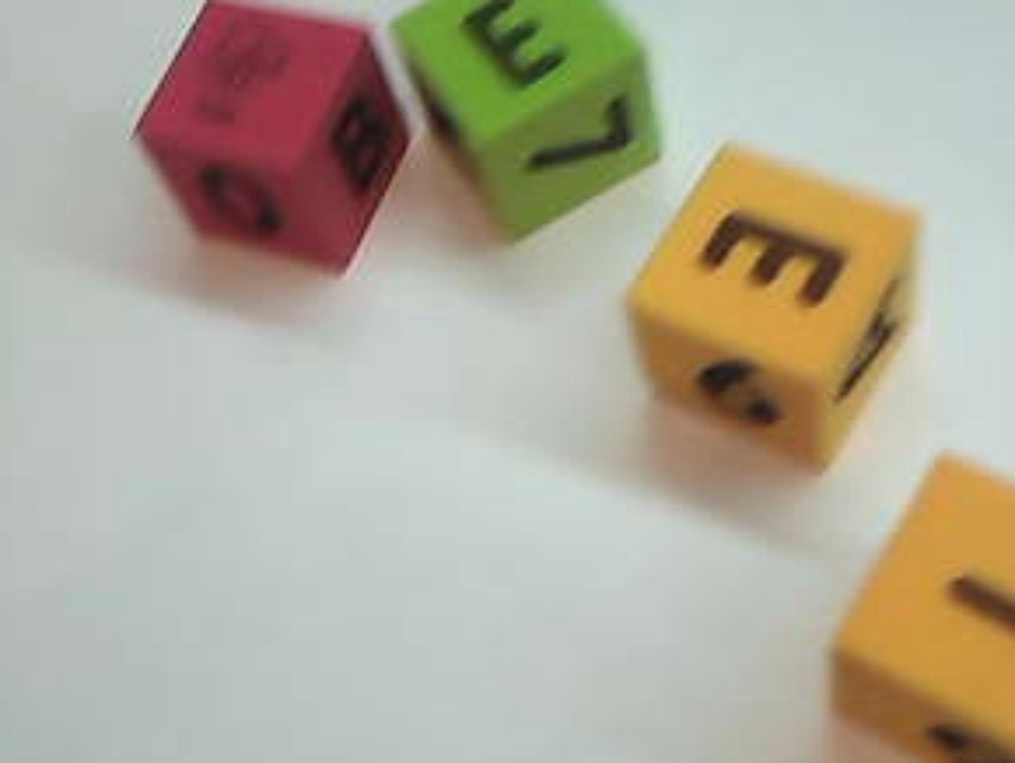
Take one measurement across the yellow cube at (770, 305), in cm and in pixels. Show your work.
Actual size ≈ 6.4 cm
Endpoints: (711, 418), (835, 183)
Apparent size = sqrt((835 - 711)^2 + (418 - 183)^2) = 266 px
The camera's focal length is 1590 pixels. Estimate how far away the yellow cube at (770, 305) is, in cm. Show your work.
Depth = focal length * actual size / apparent size = 1590 * 6.4 / 266 = 38.3 cm
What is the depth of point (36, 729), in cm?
40.3
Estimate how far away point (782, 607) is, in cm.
37.6
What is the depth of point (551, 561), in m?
0.394
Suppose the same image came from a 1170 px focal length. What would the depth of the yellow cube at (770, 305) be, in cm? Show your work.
Depth = focal length * actual size / apparent size = 1170 * 6.4 / 266 = 28.2 cm
